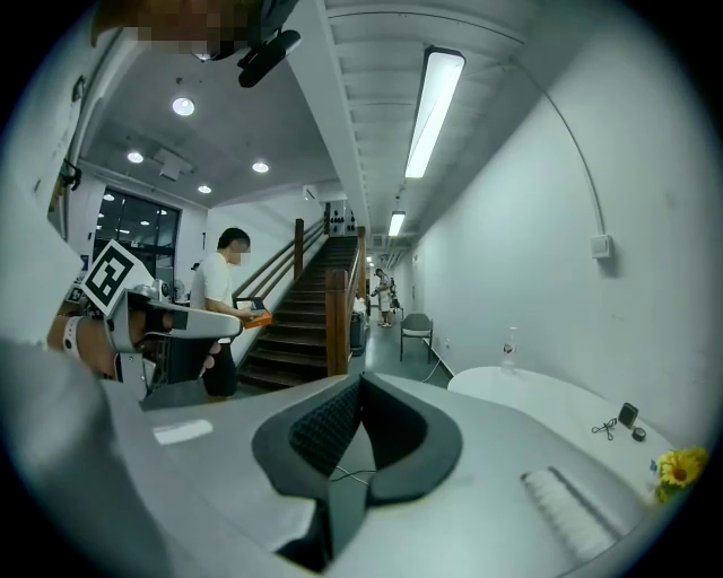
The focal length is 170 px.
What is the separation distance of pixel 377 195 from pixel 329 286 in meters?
1.98

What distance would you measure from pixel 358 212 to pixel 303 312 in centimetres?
186.8

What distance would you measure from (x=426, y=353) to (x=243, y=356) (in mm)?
2809

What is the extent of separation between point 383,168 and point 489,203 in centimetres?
128.2

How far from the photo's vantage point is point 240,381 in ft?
5.65

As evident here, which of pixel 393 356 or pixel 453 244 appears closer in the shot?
pixel 453 244

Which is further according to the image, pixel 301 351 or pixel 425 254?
pixel 425 254

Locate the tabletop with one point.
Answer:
[542, 396]

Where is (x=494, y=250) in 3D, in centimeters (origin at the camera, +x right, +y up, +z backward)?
(107.3, 29.7, -115.3)

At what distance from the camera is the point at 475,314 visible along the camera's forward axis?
4.814ft

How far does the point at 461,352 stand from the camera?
168.8 centimetres

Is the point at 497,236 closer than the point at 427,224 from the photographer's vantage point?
Yes

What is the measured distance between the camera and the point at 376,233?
413.7 centimetres

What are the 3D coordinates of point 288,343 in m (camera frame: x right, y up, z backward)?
(-0.905, -0.729, -2.102)

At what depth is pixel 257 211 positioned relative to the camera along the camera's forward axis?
234.3cm

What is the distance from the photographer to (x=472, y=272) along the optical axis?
1.52 meters

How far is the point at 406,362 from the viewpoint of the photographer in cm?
249.0

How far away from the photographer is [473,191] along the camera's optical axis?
4.404 ft
